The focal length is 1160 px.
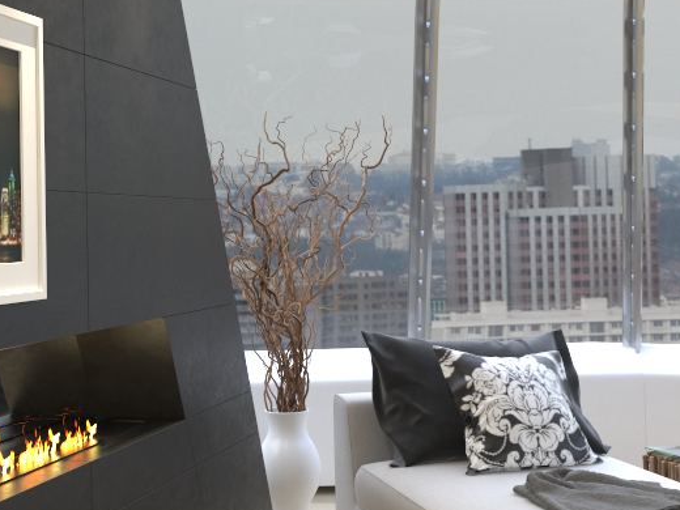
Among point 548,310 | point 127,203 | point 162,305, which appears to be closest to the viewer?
point 127,203

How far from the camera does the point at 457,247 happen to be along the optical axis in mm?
6853

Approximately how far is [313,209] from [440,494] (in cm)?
226

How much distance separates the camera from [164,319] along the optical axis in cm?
420

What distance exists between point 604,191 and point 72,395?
12.1 ft

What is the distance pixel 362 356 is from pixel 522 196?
4.30ft

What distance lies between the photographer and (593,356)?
6.81 meters

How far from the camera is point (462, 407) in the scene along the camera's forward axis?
16.3 ft

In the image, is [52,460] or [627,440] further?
[627,440]

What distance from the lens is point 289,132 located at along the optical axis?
654cm

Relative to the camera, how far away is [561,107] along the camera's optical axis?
665cm

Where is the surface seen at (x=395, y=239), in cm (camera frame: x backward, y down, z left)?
(-680, -9, -32)

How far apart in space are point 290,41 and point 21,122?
3.37 metres

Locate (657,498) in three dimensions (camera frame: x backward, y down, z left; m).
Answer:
(-4.12, 0.84, -1.09)

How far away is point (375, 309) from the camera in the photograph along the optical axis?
6.93 meters

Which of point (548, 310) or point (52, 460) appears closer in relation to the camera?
point (52, 460)

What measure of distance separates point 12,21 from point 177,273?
1425mm

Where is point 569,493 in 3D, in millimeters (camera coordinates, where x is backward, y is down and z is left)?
(-4272, 855, -822)

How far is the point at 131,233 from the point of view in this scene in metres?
3.92

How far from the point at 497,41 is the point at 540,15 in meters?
0.28

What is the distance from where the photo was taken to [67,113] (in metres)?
3.47

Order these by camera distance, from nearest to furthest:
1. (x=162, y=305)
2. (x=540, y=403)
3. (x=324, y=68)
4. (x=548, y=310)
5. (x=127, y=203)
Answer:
(x=127, y=203) → (x=162, y=305) → (x=540, y=403) → (x=324, y=68) → (x=548, y=310)

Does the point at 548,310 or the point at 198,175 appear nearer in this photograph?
the point at 198,175
